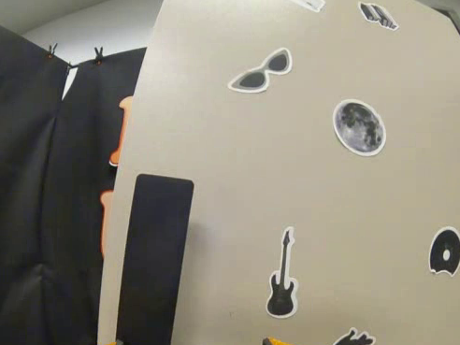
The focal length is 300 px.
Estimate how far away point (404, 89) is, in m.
0.18
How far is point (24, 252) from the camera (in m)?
0.75
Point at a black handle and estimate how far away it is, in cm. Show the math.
Position in the image: (152, 284)
Edges: (122, 282), (177, 290)
Span in the image = sqrt((177 - 122)^2 + (290 - 282)^2) = 56 px
Real span ≈ 2.9 cm
Distance from the camera = focal length * real span / span in the image = 300 * 2.9 / 56 = 15.5 cm
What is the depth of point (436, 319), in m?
0.16
